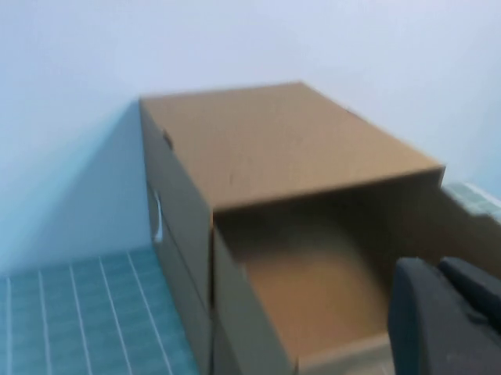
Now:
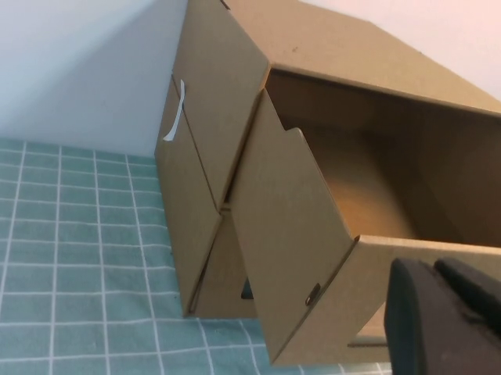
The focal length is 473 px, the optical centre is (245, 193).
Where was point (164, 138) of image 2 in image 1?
[155, 236]
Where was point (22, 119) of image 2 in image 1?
[31, 253]
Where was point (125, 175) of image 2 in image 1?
[131, 274]
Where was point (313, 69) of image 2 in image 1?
[247, 197]
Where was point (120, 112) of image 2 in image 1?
[112, 221]
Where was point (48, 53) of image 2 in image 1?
[37, 197]
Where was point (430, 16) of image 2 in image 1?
[354, 60]
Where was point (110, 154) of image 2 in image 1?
[114, 255]
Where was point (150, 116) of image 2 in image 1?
[138, 215]
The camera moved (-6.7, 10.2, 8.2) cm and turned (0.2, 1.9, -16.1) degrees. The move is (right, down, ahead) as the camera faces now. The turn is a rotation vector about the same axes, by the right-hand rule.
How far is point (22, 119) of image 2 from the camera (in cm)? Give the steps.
Same point in image 1: (31, 253)
Lens distortion: small
Corrected for the turn = (31, 253) rotated by (-0.2, -1.9, 16.1) degrees = (3, 191)
Disparity in y = 191 − 119 = 72 px
Pixels from centre = 191 − 193 = -2 px
Depth = (focal length × move down − pixels from centre × move ahead) ÷ disparity = (473 × 10.2 − (-2) × 8.2) ÷ 72 = (4824.6 − (-16.4)) ÷ 72 = 4841 ÷ 72 = 67.2 cm
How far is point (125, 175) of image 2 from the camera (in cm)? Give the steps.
Same point in image 1: (131, 274)
Lens distortion: small
Corrected for the turn = (131, 274) rotated by (-0.2, -1.9, 16.1) degrees = (96, 239)
Disparity in y = 239 − 175 = 64 px
Pixels from centre = 239 − 193 = 46 px
Depth = (focal length × move down − pixels from centre × move ahead) ÷ disparity = (473 × 10.2 − 46 × 8.2) ÷ 64 = (4824.6 − 377.2) ÷ 64 = 4447.4 ÷ 64 = 69.5 cm
